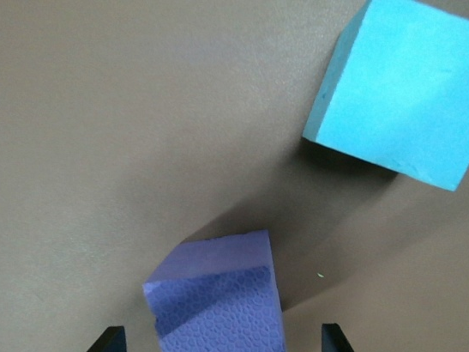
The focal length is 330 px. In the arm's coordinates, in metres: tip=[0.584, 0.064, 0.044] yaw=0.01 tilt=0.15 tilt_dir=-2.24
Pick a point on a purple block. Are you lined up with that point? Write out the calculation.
Purple block: pixel (213, 295)
Where the gripper would land: (224, 328)
Gap right in the picture ~ -0.004 m
Gap up in the picture ~ 0.023 m
Picture right, in the arm's axes = (cos(yaw), sin(yaw)) = (cos(0.01), sin(0.01)) = (1.000, 0.010)
Picture up, in the arm's axes = (-sin(yaw), cos(yaw)) = (-0.010, 1.000)
Move = gap right * picture right + gap up * picture up = -0.004 * (1.000, 0.010) + 0.023 * (-0.010, 1.000) = (-0.004, 0.023) m
New position = tip + move = (0.584, 0.064) + (-0.004, 0.023) = (0.580, 0.087) m
Length of the move = sqrt((-0.004)**2 + 0.023**2) = 0.023 m
Lined up (within 0.02 m)? 0.023 >= 0.02, so no
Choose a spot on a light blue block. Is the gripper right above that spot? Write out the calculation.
Light blue block: pixel (418, 81)
Where the gripper would land: (224, 328)
Gap right in the picture ~ 0.076 m
Gap up in the picture ~ 0.113 m
Picture right, in the arm's axes = (cos(yaw), sin(yaw)) = (cos(0.01), sin(0.01)) = (1.000, 0.010)
Picture up, in the arm's axes = (-sin(yaw), cos(yaw)) = (-0.010, 1.000)
Move = gap right * picture right + gap up * picture up = 0.076 * (1.000, 0.010) + 0.113 * (-0.010, 1.000) = (0.075, 0.114) m
New position = tip + move = (0.584, 0.064) + (0.075, 0.114) = (0.659, 0.178) m
Length of the move = sqrt(0.075**2 + 0.114**2) = 0.136 m
Lined up (within 0.02 m)? 0.136 >= 0.02, so no
